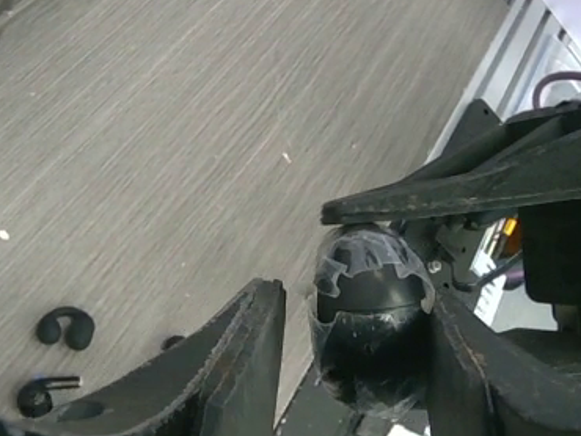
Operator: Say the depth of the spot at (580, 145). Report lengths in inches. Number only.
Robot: 5.5
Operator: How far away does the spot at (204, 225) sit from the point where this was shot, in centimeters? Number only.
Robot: 39.2
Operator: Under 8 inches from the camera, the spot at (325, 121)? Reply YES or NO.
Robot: NO
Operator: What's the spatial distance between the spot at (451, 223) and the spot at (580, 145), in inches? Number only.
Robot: 14.2
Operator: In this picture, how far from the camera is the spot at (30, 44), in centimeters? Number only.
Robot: 36.5
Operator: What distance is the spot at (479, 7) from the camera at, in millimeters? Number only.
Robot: 613
